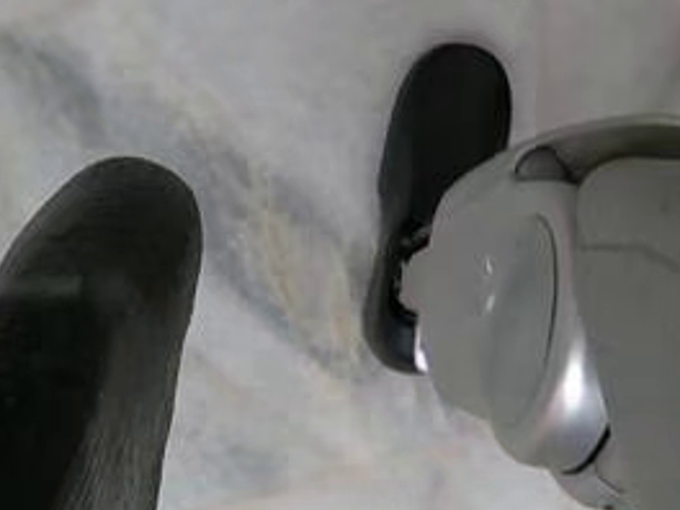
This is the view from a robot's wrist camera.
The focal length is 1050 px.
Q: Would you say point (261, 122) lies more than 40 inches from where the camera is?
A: no
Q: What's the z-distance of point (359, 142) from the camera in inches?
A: approximately 24.2 inches
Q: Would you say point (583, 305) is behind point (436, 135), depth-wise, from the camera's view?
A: no
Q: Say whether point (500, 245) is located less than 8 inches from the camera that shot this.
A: no
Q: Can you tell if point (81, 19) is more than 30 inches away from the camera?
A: no
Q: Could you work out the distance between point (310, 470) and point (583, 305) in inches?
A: approximately 17.1 inches
